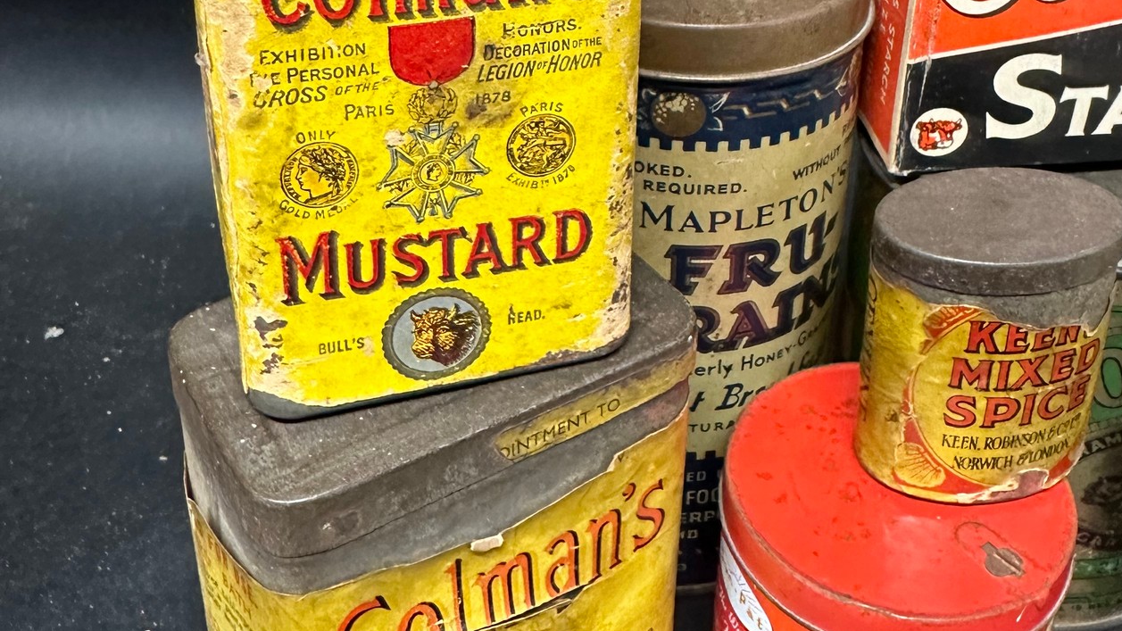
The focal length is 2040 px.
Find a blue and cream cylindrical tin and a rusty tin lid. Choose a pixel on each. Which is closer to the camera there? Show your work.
Blue and cream cylindrical tin: pixel (747, 150), depth ≈ 38.6 cm
Rusty tin lid: pixel (414, 447), depth ≈ 31.9 cm
Comparison: 31.9 < 38.6
Closer: rusty tin lid
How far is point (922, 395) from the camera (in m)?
0.35
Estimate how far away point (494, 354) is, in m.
0.33
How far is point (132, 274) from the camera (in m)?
0.52
